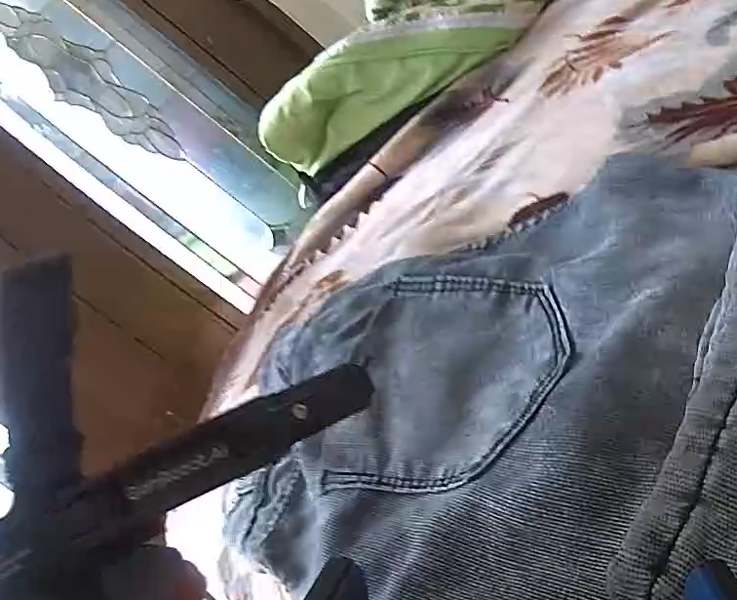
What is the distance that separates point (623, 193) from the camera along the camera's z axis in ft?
0.846

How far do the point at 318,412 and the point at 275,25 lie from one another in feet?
4.197

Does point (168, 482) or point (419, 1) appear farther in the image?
point (419, 1)

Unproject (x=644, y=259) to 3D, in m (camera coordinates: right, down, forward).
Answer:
(0.108, -0.019, 0.220)

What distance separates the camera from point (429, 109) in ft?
2.241

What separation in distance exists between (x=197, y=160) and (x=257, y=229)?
0.197 metres

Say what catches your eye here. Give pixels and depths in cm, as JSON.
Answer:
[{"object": "back pocket", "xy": [451, 384], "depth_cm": 25.4}]

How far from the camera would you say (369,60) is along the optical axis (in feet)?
2.321

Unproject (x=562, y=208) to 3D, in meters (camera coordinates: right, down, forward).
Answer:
(0.101, -0.051, 0.307)

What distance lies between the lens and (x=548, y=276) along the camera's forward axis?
0.261 meters

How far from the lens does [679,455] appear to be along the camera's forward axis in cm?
15.1

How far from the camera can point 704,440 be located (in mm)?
147

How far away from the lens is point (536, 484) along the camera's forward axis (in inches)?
7.38

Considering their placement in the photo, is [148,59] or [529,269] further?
[148,59]

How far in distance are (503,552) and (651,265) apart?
0.124 meters

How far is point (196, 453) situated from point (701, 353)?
0.162 metres

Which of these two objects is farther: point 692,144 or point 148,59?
point 148,59

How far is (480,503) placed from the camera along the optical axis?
201 millimetres
